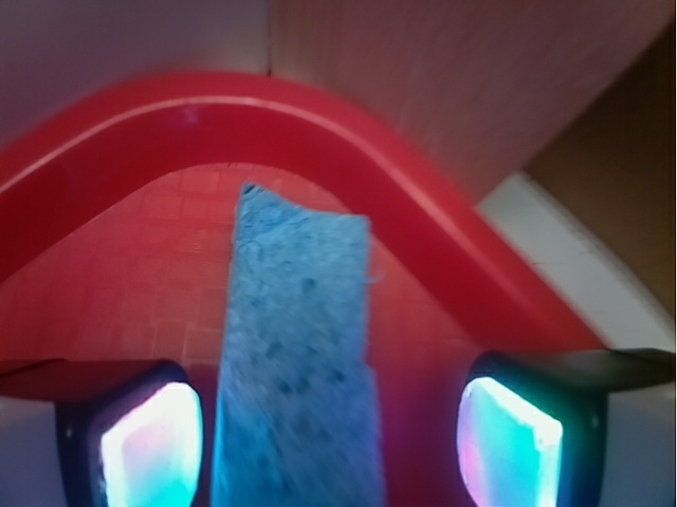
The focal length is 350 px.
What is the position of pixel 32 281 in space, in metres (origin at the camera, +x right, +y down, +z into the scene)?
(-0.070, 0.006, 0.079)

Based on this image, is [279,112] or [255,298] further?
[279,112]

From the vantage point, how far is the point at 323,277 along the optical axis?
0.220ft

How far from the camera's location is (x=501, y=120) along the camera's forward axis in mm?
67

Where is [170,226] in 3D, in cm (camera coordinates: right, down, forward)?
(-3.9, -0.8, 8.9)

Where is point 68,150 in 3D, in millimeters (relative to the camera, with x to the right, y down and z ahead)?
(-57, -24, 75)

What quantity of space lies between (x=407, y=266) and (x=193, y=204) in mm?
60

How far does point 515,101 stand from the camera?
63 millimetres

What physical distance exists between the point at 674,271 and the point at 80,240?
167mm

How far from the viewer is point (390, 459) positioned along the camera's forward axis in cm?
7.8

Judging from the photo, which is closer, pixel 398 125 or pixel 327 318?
pixel 327 318

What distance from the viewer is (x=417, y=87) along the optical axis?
0.075m

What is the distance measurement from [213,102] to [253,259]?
0.045m

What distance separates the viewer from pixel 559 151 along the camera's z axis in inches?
3.99

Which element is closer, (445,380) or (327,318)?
(327,318)

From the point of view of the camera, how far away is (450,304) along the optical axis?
9.0 cm

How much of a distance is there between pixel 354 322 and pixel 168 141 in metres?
0.067

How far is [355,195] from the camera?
0.094 metres

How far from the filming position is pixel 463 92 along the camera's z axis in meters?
0.069

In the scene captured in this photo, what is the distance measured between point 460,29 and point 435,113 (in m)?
0.019
